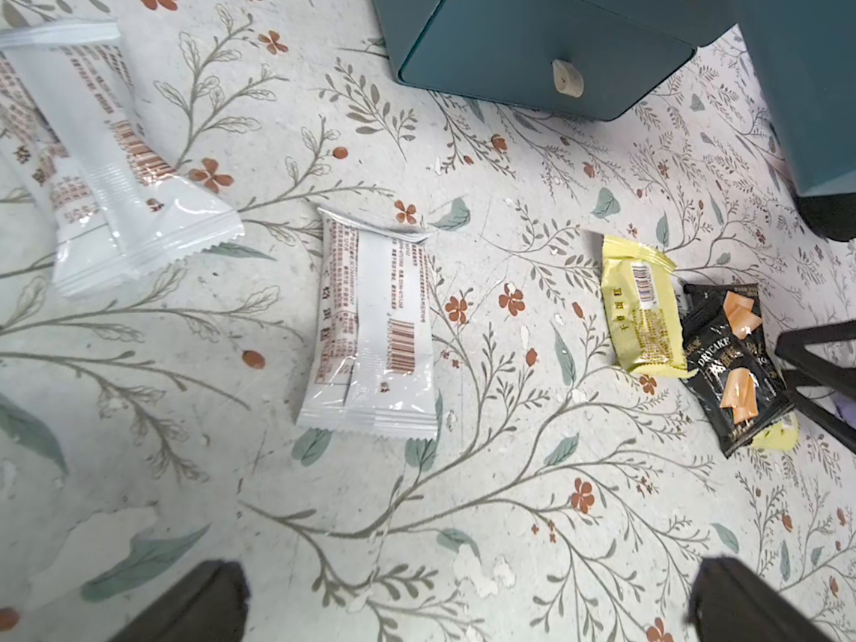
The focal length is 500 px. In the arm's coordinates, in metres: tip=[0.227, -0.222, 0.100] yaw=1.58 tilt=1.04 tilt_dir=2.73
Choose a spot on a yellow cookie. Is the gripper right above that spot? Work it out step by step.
Yellow cookie: pixel (643, 306)
Spot straight below the gripper: (320, 572)
Error right in the picture ≈ 0.168 m
Error up in the picture ≈ 0.127 m
Picture right, in the arm's axes = (cos(yaw), sin(yaw)) = (cos(1.58), sin(1.58)) = (-0.009, 1.000)
Picture up, in the arm's axes = (-sin(yaw), cos(yaw)) = (-1.000, -0.009)
Move = error right × picture right + error up × picture up = 0.168 × (-0.009, 1.000) + 0.127 × (-1.000, -0.009) = (-0.129, 0.167) m
Target = tip + move = (0.227, -0.222) + (-0.129, 0.167) = (0.098, -0.055) m
Length of the move = √((-0.129)² + 0.167²) = 0.211 m
Lined up (within 0.02 m)? 0.211 ≥ 0.02, so no
